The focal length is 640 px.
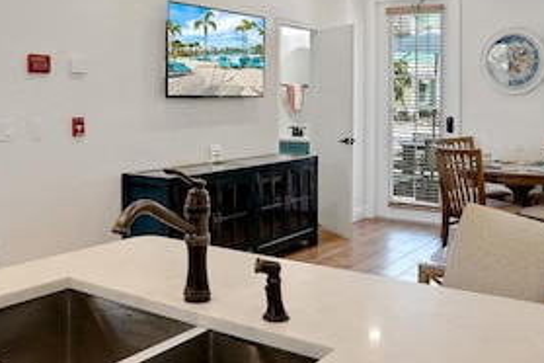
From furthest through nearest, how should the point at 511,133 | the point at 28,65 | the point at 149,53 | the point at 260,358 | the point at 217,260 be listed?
the point at 511,133, the point at 149,53, the point at 28,65, the point at 217,260, the point at 260,358

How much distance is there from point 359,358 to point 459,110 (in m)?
5.74

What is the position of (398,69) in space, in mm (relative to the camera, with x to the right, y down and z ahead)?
(1393, -1248, 6955)

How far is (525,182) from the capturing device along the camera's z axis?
4.54 metres

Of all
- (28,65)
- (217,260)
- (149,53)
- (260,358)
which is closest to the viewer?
(260,358)

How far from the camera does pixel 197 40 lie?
4.88 meters

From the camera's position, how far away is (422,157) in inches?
273

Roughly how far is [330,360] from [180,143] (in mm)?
3905

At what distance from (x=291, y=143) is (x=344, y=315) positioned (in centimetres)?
549

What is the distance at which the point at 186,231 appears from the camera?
143 centimetres

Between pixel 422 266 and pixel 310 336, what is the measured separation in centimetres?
200

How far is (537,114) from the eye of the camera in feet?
20.0

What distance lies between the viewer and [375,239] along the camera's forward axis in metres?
6.16

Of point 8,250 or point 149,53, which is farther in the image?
point 149,53

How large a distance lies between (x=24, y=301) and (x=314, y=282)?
2.30 feet

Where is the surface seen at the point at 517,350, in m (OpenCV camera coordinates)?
(0.44, 0.30, 1.19)

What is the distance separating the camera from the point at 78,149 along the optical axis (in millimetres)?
4107

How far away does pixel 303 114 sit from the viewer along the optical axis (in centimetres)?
783

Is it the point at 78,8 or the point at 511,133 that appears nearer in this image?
the point at 78,8

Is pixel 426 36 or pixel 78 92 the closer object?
pixel 78 92

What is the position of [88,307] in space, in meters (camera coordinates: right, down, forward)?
(-0.46, 0.31, 1.62)

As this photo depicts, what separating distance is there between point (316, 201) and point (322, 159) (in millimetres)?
496

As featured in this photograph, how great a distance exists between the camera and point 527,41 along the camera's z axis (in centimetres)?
606
